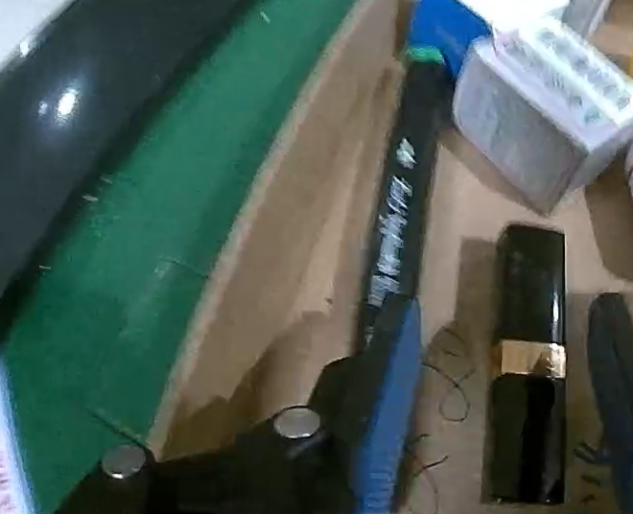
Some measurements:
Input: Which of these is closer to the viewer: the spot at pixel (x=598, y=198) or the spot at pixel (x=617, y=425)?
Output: The spot at pixel (x=617, y=425)
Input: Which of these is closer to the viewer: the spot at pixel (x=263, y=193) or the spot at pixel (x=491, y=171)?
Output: The spot at pixel (x=263, y=193)
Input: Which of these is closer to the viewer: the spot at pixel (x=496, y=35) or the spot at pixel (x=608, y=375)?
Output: The spot at pixel (x=608, y=375)
